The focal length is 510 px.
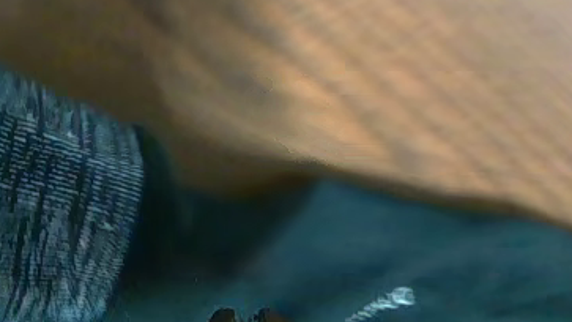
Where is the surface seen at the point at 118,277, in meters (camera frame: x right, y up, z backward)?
(-0.050, -0.035, -0.150)

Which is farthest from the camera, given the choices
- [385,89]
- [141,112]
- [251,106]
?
[385,89]

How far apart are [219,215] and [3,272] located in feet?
0.227

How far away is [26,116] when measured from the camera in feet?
0.432

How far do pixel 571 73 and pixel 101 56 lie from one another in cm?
25.0

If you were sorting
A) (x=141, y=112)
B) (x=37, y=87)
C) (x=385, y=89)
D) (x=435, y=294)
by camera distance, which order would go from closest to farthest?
(x=37, y=87), (x=141, y=112), (x=385, y=89), (x=435, y=294)

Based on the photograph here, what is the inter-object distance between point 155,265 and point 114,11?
79 millimetres

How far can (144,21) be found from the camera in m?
0.156

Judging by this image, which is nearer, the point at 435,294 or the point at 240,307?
the point at 240,307

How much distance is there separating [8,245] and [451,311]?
195 mm

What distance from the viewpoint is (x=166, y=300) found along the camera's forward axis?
0.161 m

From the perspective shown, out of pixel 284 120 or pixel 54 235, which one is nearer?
pixel 54 235

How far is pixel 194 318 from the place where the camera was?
0.547 feet

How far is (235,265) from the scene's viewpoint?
0.176 metres

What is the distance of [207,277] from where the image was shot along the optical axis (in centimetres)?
16.9

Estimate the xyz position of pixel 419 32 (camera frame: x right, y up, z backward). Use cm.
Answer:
(5.6, 5.5, -22.1)

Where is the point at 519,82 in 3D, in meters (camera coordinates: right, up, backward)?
(0.115, 0.039, -0.261)

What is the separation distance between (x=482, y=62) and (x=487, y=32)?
0.56 inches

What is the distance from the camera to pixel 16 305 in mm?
135

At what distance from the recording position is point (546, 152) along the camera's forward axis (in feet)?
0.918

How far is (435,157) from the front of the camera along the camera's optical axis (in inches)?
9.19

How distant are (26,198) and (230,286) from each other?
0.074m

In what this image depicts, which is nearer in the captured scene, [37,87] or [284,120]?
[37,87]
